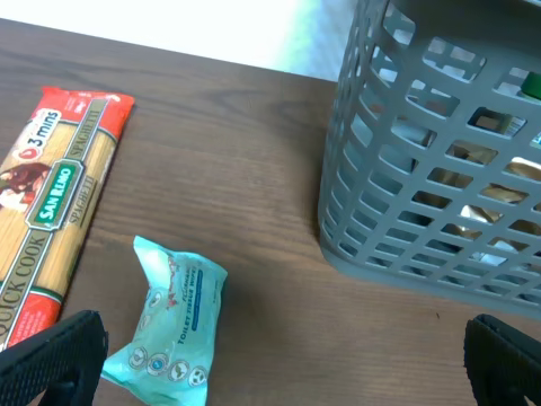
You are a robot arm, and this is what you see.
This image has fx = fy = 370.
Operator: how far between the surface at (296, 258) and the surface at (169, 187)
[inches]
Robot: About 6.0 inches.
Operator: Distance of the surface at (301, 227) from the lens in inches?
Robot: About 15.1 inches.
Operator: Estimate the camera's range to the surface at (477, 126). [inches]
Robot: About 7.6 inches.
